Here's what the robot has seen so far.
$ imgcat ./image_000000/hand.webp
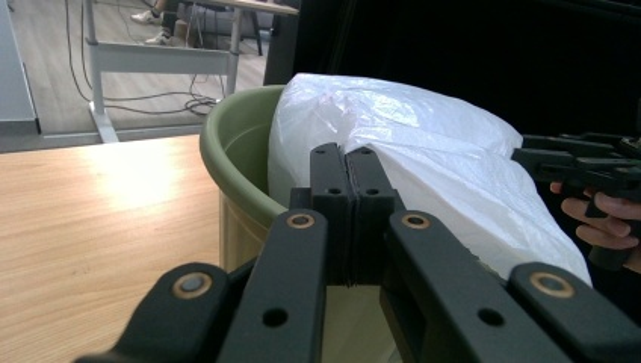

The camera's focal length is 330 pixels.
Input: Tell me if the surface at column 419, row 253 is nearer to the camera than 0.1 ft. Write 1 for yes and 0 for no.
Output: 0
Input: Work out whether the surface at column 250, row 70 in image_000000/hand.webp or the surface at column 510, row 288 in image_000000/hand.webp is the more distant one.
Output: surface at column 250, row 70 in image_000000/hand.webp
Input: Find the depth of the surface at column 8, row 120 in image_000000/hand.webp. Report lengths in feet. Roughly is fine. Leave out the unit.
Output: 5
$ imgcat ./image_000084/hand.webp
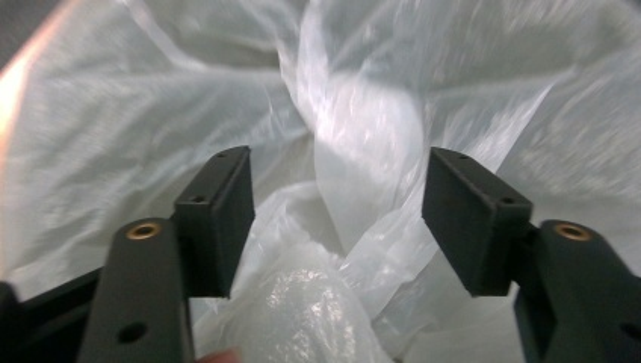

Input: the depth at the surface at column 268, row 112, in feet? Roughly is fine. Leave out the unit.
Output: 1
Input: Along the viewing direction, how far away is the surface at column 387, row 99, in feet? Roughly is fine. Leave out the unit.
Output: 1
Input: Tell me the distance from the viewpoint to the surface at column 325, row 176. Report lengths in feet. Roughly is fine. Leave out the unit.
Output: 1
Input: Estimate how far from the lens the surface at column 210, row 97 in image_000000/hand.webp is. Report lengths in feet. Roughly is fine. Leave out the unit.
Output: 8
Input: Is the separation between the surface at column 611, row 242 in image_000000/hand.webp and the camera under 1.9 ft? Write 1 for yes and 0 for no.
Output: 1
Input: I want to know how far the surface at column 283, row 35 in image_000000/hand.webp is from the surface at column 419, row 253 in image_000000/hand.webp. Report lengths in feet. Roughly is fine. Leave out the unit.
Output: 7
